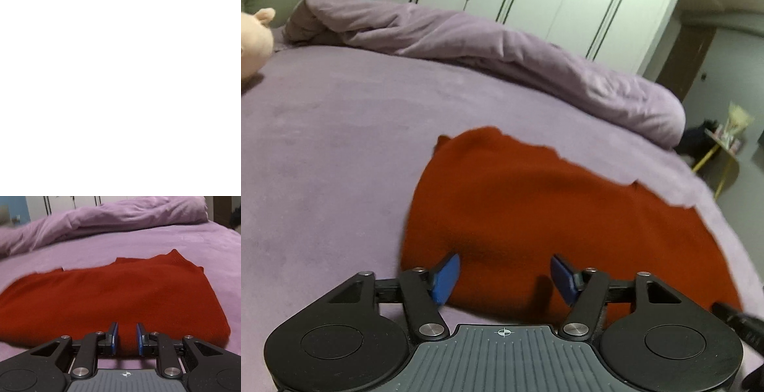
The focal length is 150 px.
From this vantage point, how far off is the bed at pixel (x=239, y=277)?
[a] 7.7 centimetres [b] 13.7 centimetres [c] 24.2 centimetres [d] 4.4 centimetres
c
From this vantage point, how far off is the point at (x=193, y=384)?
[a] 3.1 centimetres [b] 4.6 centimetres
b
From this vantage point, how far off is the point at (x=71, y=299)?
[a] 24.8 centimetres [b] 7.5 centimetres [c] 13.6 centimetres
a
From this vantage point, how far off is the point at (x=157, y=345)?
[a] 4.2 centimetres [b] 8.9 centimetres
b
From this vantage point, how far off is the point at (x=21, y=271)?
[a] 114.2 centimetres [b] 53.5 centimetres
b
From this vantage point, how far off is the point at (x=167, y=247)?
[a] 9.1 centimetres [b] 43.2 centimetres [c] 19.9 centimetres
b
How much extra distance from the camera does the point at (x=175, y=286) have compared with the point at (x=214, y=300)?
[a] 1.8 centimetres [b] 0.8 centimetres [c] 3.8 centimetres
c
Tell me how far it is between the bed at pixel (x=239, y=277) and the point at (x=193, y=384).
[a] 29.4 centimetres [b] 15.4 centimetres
a
